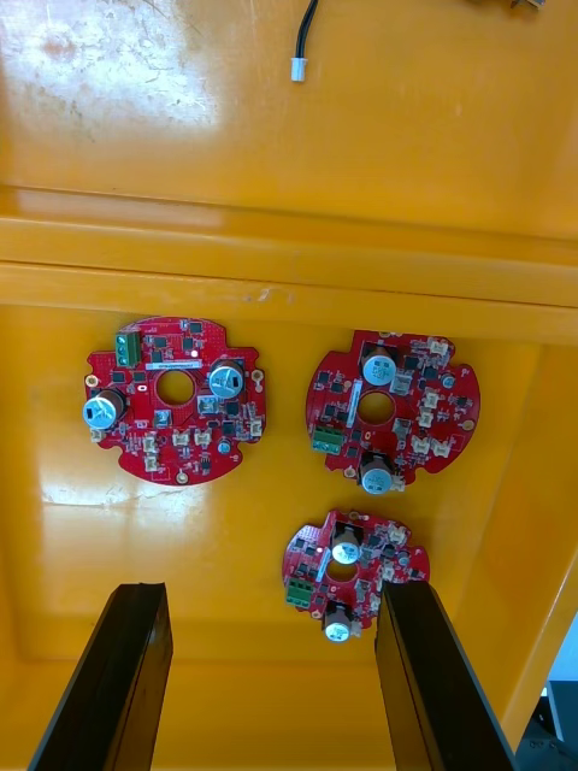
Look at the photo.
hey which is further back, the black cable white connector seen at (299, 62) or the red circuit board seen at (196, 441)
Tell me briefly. The red circuit board is more distant.
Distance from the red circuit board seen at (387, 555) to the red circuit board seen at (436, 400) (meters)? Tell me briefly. My estimate is 0.106 metres.
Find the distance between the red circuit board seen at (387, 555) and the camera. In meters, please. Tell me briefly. It's roughly 0.286 metres from the lens.
